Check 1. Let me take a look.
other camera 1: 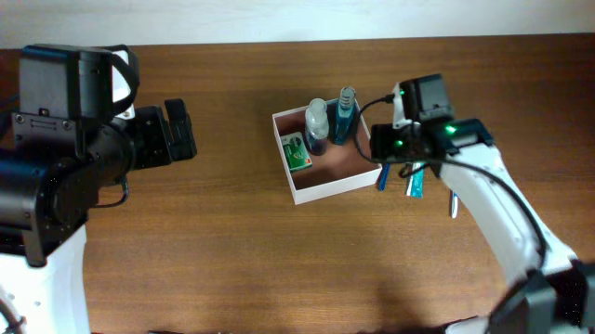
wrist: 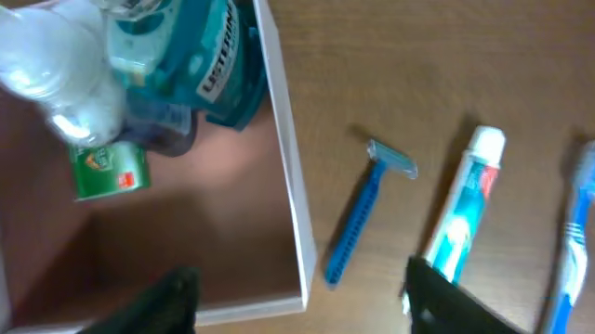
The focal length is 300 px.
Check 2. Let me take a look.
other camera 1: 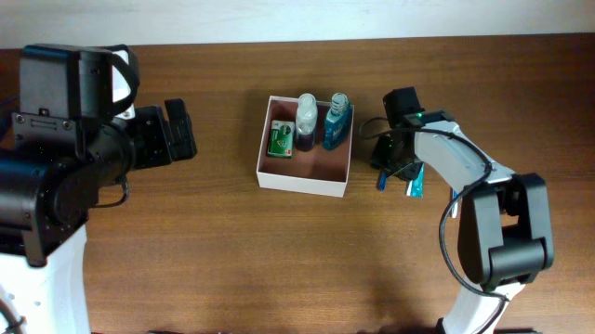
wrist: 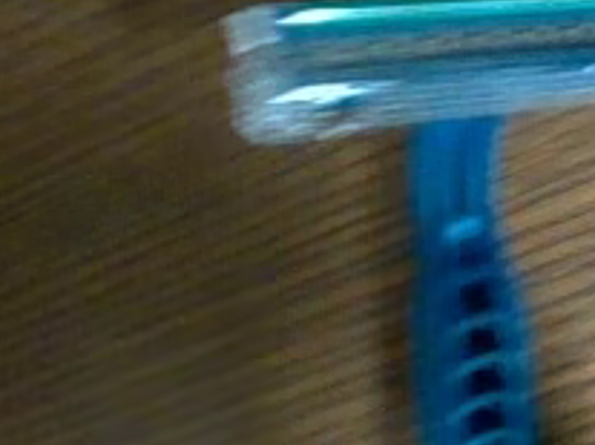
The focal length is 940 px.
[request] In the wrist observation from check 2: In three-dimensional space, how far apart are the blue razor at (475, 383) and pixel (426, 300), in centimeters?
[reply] It comes to 1.1 centimeters.
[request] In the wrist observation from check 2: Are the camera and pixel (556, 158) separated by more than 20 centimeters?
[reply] no
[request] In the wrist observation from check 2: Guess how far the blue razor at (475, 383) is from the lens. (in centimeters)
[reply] 10.3 centimeters from the camera.
